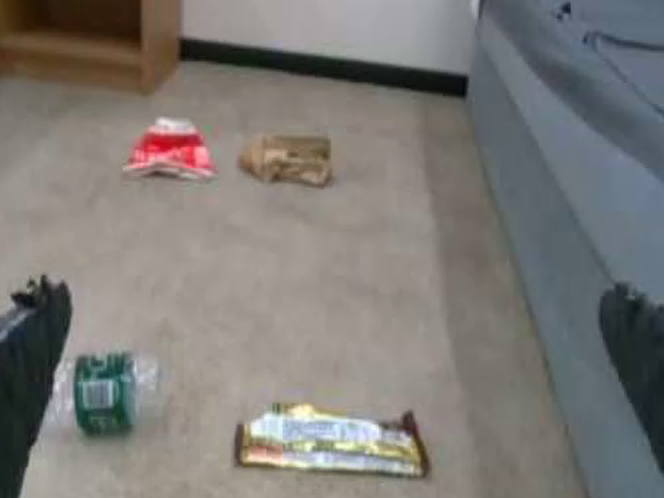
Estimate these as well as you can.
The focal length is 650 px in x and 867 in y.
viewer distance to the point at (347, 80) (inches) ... 74.8
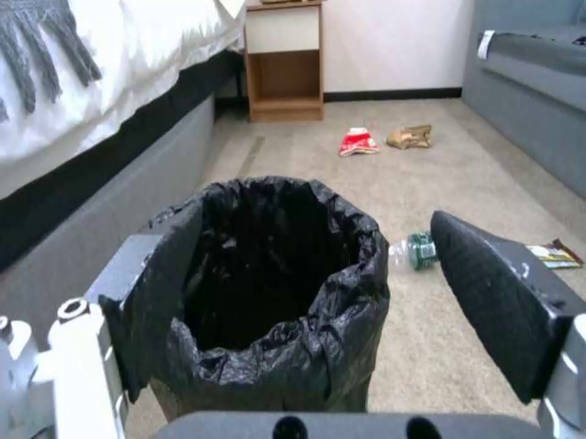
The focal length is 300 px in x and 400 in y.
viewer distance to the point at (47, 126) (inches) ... 17.8
